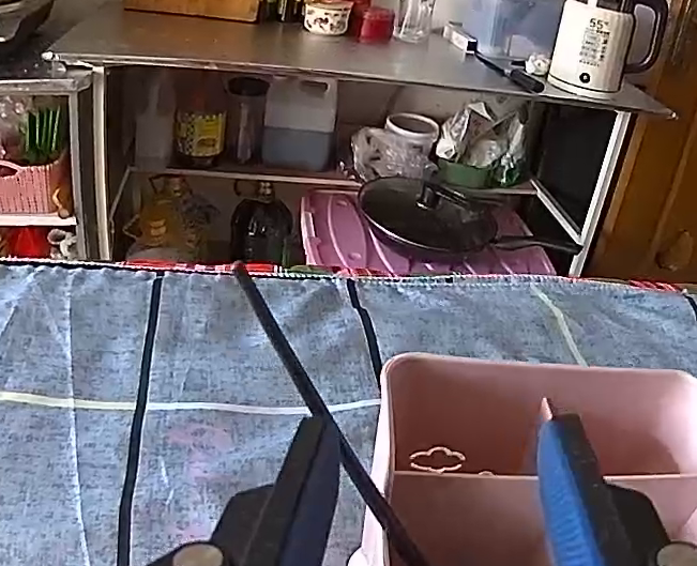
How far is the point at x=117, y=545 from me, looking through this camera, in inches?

12.3 inches

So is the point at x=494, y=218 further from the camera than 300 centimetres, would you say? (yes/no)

no

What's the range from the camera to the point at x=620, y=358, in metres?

0.507 metres

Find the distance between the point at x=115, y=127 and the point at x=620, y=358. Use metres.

1.055 metres

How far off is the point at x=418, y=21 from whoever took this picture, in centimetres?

137.6 centimetres

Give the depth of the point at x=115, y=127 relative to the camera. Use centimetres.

122.0 centimetres

